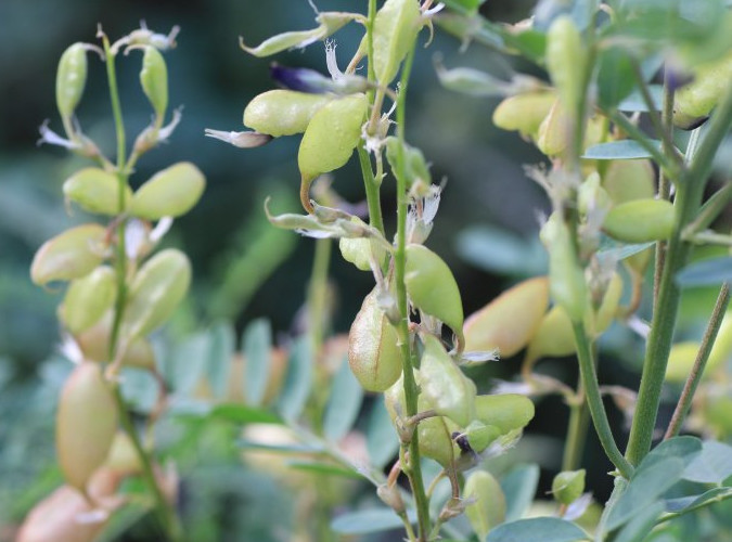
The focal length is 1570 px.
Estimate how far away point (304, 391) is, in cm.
36.4
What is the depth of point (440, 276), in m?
0.220
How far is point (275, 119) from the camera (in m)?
0.229
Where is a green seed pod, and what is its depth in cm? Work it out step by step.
Pixel: (85, 424)
Endpoints: (78, 489), (90, 363)
Apparent span = √((90 − 78)² + (489 − 363)²) = 127 px
Actual span ≈ 2.5 cm
Distance = focal length × actual span / apparent span = 1570 × 2.5 / 127 = 30.9 cm
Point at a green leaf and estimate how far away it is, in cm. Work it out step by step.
Pixel: (256, 359)
Endpoints: (254, 403), (259, 319)
Apparent span = √((259 − 254)² + (403 − 319)²) = 84 px
Actual span ≈ 2.0 cm
Distance = focal length × actual span / apparent span = 1570 × 2.0 / 84 = 37.4 cm
